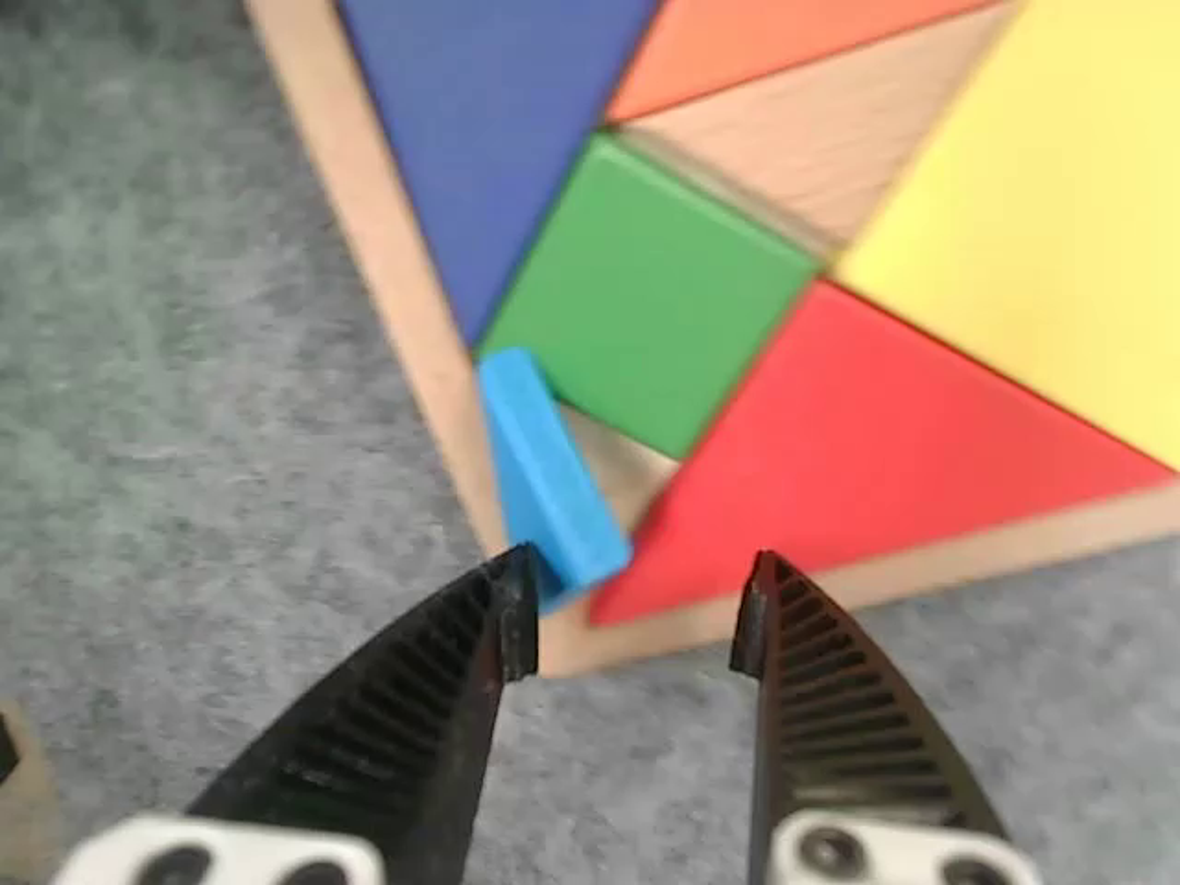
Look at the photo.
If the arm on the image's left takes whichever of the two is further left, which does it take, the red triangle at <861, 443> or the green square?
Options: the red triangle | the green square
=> the green square
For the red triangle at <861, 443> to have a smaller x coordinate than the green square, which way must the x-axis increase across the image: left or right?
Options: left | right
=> left
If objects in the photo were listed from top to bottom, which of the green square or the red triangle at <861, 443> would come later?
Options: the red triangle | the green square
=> the red triangle
